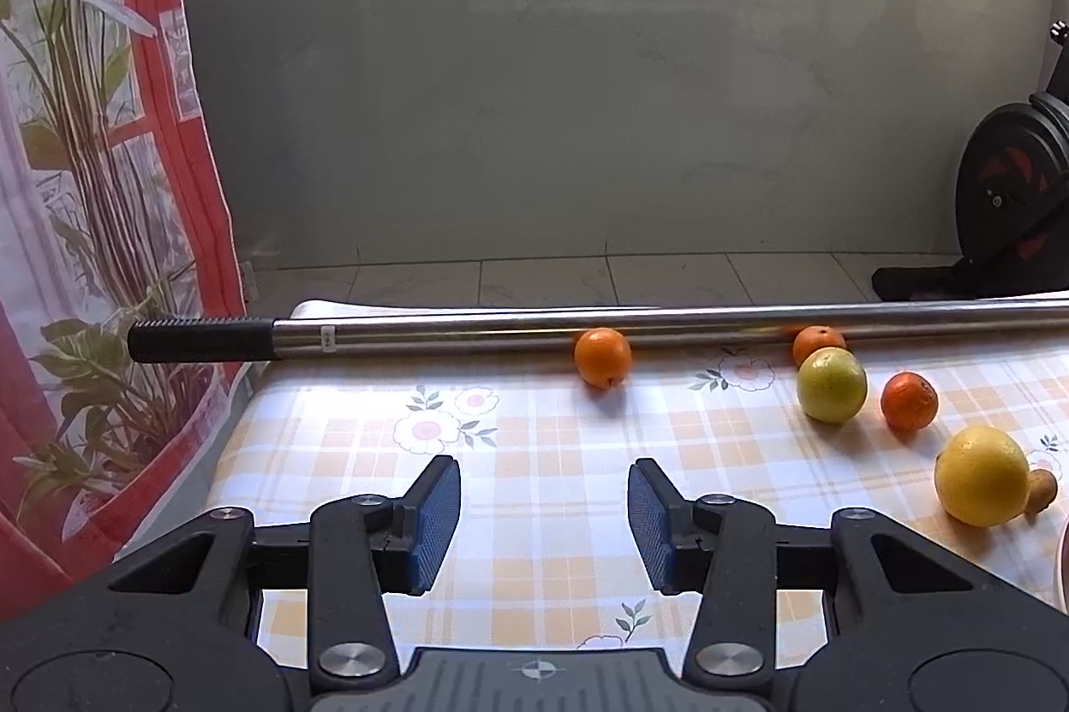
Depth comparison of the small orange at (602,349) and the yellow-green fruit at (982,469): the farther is the small orange.
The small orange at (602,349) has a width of 0.036m.
